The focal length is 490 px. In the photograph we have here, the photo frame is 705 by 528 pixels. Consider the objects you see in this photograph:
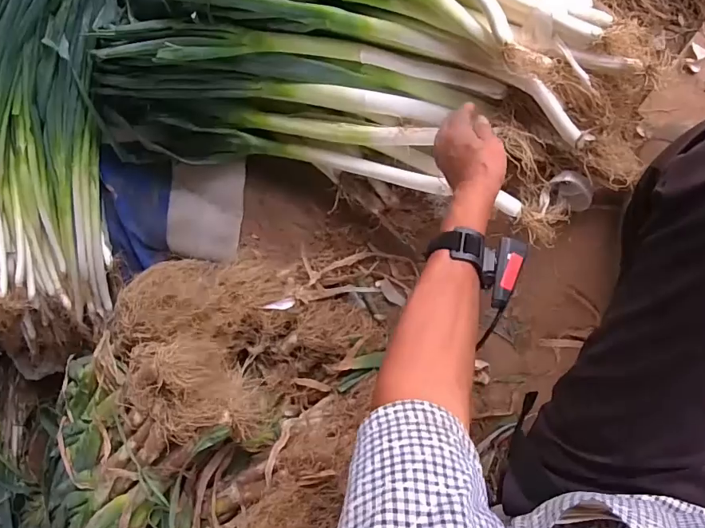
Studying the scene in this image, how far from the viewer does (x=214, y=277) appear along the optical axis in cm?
85.6

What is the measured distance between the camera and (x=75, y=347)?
4.057ft

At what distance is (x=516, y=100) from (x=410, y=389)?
427 mm

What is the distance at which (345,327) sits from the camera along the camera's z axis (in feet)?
2.732

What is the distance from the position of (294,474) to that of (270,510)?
7.2cm

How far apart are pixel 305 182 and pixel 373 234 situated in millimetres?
151

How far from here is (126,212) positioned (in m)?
1.101

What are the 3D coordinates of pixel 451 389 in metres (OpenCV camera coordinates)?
(0.079, 0.101, 0.381)

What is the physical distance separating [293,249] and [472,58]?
1.527 ft

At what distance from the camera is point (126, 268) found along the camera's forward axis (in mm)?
1150

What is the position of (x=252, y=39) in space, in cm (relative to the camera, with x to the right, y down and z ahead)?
(-18.0, -35.9, 72.5)

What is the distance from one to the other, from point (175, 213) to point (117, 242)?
24.2 cm

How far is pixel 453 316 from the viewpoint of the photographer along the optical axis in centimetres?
42.1

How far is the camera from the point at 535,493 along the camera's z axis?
386 mm

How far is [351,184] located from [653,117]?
0.479 metres

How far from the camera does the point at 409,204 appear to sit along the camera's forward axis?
0.774 m

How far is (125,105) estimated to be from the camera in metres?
0.977

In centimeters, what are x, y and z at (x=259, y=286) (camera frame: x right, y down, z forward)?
(-16.8, 3.7, 87.4)
